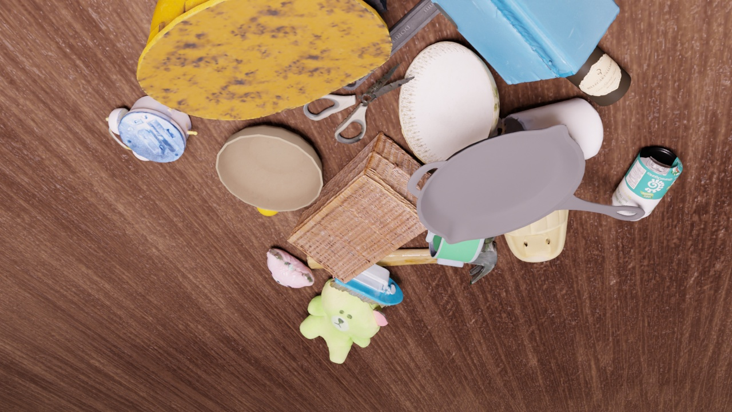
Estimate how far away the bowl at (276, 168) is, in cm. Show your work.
Opposite edges: (215, 168), (322, 168)
Physical span ≈ 15.4 cm
Apparent span = 322 - 215 = 107 px
Focal length ≈ 520 px
Distance = focal length · physical span / apparent span = 520 · 15.4 / 107 = 74.8 cm
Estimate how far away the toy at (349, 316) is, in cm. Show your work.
Opposite edges: (314, 297), (368, 345)
Physical span ≈ 14.0 cm
Apparent span = √((368 - 314)² + (345 - 297)²) = 72 px
Distance = focal length · physical span / apparent span = 520 · 14.0 / 72 = 101.1 cm
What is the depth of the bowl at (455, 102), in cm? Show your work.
Opposite edges: (443, 41), (443, 160)
Physical span ≈ 14.2 cm
Apparent span = 160 - 41 = 119 px
Distance = focal length · physical span / apparent span = 520 · 14.2 / 119 = 62.1 cm
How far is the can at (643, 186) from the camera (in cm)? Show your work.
Opposite edges: (663, 146), (625, 205)
Physical span ≈ 9.4 cm
Apparent span = √((663 - 625)² + (205 - 146)²) = 70 px
Distance = focal length · physical span / apparent span = 520 · 9.4 / 70 = 69.8 cm
